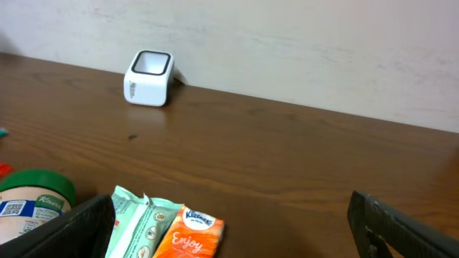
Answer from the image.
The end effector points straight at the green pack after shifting 8 cm left and 11 cm down.
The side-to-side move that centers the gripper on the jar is 17 cm left.
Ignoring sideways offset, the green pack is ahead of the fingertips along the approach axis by 11 cm.
